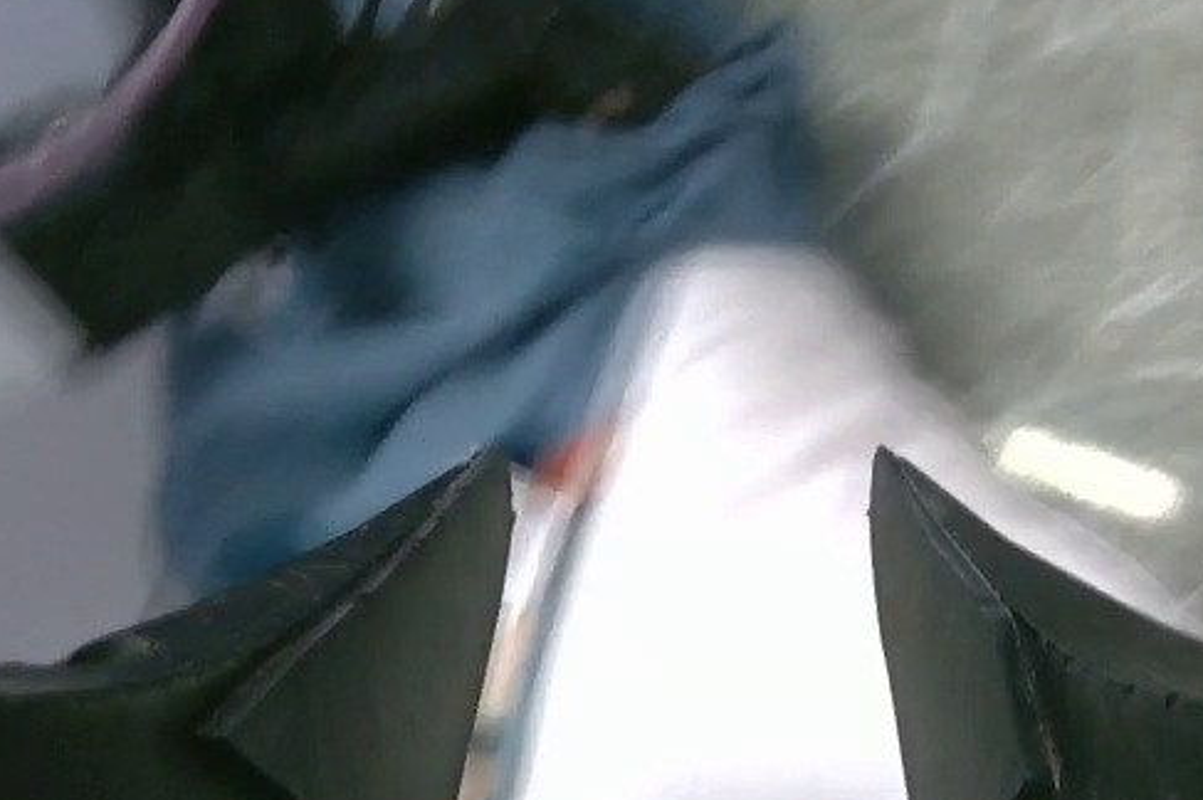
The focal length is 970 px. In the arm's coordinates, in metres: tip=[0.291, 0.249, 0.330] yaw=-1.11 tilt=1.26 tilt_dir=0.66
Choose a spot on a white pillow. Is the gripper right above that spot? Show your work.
White pillow: pixel (727, 709)
Spot straight below the gripper: (1111, 610)
Error right in the image ~ -0.071 m
Error up in the image ~ -0.036 m
Image right, in the arm's axes = (cos(yaw), sin(yaw)) = (cos(-1.11), sin(-1.11)) = (0.445, -0.896)
Image up, in the arm's axes = (-sin(yaw), cos(yaw)) = (0.896, 0.445)
Move = error right * image right + error up * image up = -0.071 * (0.445, -0.896) + (-0.036) * (0.896, 0.445) = (-0.064, 0.048) m
New position = tip + move = (0.291, 0.249) + (-0.064, 0.048) = (0.227, 0.297) m
Length of the move = sqrt((-0.064)**2 + 0.048**2) = 0.080 m
Lined up (within 0.02 m)? 0.080 >= 0.02, so no
